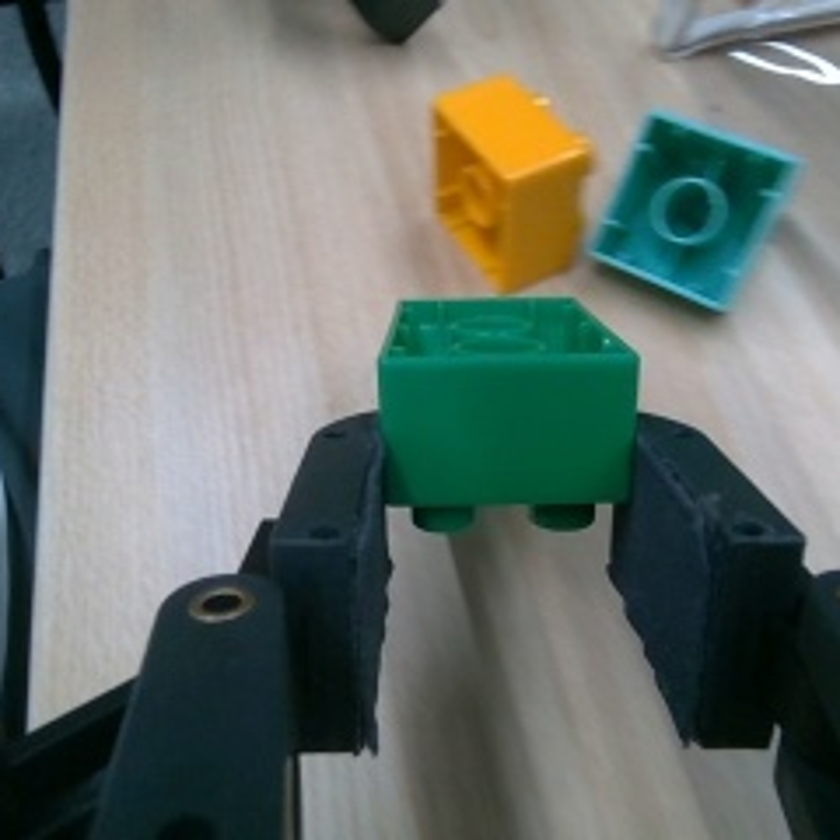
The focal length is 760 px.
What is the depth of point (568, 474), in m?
0.094
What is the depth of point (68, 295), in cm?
17.4
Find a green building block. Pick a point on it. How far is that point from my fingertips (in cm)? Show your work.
Where the fingertips would meet: pixel (500, 465), depth ≈ 11.2 cm
Green building block: pixel (505, 411), depth ≈ 9.1 cm
Forward = object depth - fingertip depth = 9.1 - 11.2 = -2.1 cm
Right of the fingertips ≈ -0.1 cm
Down from the fingertips ≈ -0.8 cm
Total distance = √(forward² + right² + down²) = √((-2.1)² + (-0.1)² + (-0.8)²) = 2.2 cm
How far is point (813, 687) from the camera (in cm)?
6.6
